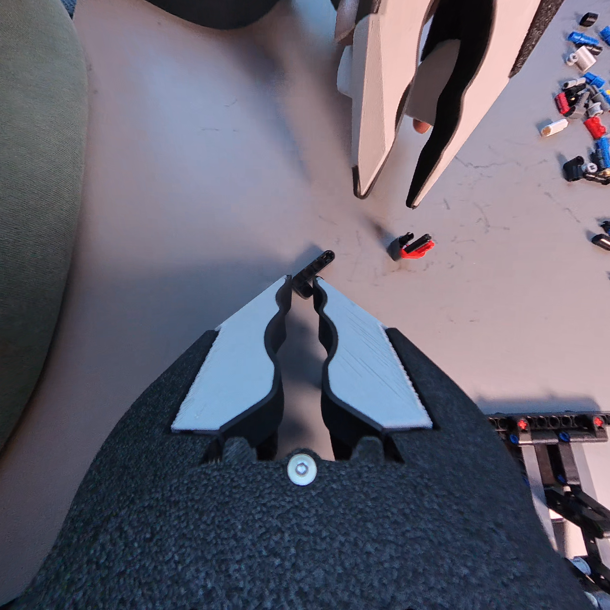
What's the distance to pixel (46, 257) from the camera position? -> About 13 cm
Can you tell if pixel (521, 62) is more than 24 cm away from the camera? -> No
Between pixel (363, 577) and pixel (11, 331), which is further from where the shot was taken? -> Pixel (11, 331)
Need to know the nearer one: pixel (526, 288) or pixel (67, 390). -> Pixel (67, 390)
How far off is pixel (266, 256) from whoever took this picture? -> About 16 cm
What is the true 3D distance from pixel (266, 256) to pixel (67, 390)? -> About 13 cm
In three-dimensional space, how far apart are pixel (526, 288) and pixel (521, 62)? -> About 13 cm
